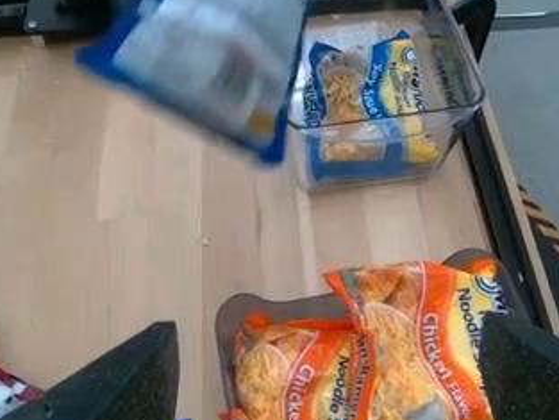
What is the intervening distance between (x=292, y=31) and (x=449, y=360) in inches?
8.47

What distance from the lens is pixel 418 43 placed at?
616 millimetres

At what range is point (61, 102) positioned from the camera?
586 mm

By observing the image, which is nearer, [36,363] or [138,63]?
[138,63]

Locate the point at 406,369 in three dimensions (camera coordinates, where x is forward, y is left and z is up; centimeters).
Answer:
(34.1, -7.6, -9.5)

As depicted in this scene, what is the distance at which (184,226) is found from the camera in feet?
1.652

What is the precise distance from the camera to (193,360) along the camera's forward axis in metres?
0.437

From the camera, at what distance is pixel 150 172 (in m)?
0.536

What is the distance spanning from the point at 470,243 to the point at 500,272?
0.112m

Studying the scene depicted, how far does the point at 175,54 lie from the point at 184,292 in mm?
223

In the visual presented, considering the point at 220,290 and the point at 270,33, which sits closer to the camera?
the point at 270,33

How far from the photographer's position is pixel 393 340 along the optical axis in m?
0.356

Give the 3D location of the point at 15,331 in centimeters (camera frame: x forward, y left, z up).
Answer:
(45.1, 21.1, -9.7)

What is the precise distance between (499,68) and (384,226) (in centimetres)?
141.6

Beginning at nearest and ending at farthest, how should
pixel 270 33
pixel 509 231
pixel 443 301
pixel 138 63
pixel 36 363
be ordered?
1. pixel 138 63
2. pixel 270 33
3. pixel 443 301
4. pixel 36 363
5. pixel 509 231

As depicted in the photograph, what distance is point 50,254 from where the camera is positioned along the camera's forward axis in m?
0.489

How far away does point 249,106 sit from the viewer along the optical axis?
0.327m

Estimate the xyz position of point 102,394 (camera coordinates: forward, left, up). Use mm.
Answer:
(73, 23, -24)

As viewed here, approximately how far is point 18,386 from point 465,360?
304 millimetres

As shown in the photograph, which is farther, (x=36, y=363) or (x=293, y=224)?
(x=293, y=224)

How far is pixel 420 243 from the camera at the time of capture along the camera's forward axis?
0.490 m

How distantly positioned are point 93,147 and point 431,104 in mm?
323

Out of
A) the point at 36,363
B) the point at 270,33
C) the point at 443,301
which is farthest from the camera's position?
the point at 36,363
